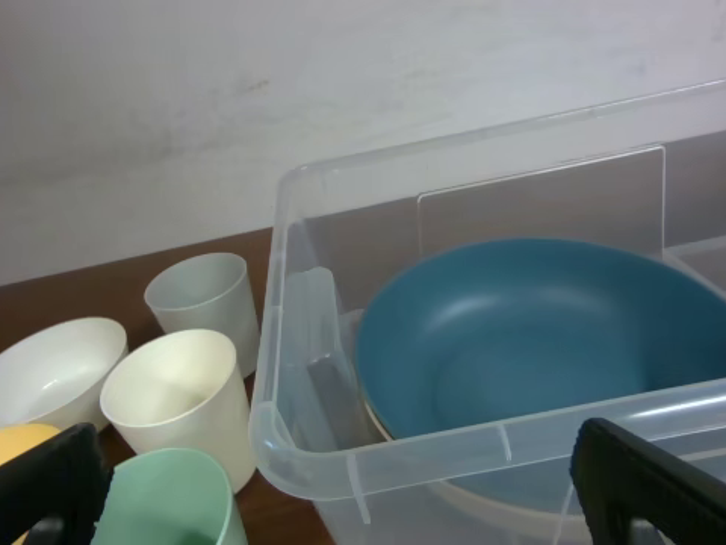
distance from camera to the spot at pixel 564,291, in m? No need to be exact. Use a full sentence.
Measured from the camera, the spot at pixel 564,291 is 0.34 metres away.
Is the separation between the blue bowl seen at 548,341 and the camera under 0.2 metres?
No.
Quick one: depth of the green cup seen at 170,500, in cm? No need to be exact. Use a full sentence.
The green cup seen at 170,500 has a depth from the camera of 23 centimetres.
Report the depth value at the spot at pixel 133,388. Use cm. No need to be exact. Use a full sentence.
Relative to the camera, the spot at pixel 133,388 sits at a depth of 28 centimetres.
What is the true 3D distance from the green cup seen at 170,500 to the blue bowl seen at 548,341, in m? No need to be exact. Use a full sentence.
The estimated distance from the blue bowl seen at 548,341 to the green cup seen at 170,500 is 0.24 metres.
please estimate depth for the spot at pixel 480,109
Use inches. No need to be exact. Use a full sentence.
The spot at pixel 480,109 is at a depth of 23 inches.
